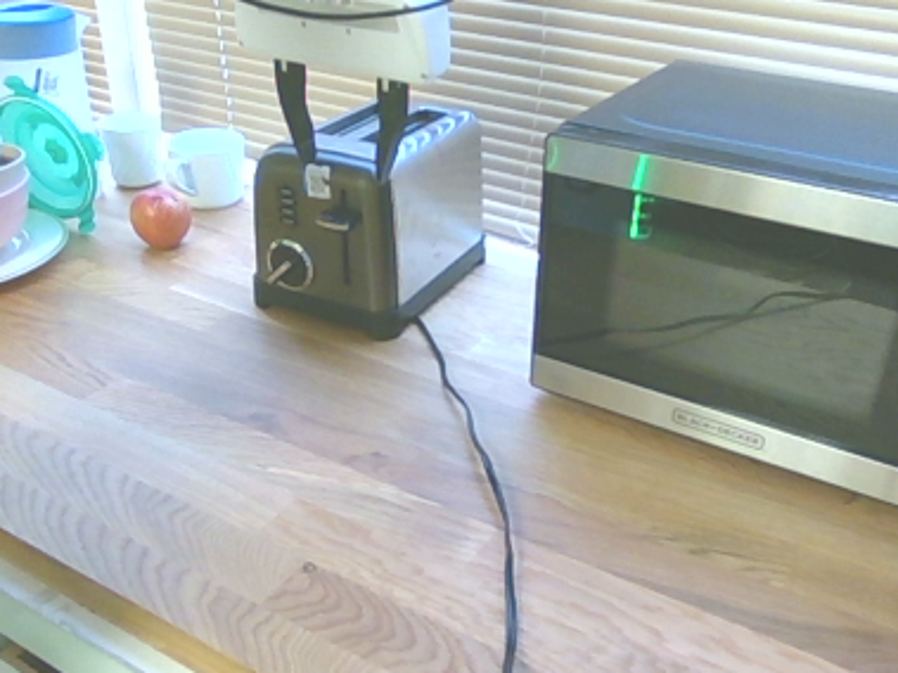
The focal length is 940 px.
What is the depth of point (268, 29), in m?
0.800
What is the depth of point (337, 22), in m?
0.762
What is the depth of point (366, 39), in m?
0.756
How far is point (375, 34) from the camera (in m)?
0.749
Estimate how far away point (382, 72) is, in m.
0.766
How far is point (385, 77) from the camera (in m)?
0.773
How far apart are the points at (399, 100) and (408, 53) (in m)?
0.048
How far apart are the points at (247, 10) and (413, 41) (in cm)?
16.5
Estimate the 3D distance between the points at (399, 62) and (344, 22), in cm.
5.7
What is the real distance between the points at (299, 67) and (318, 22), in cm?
5.4
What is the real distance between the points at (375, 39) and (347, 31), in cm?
2.7
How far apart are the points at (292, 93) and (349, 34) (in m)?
0.095
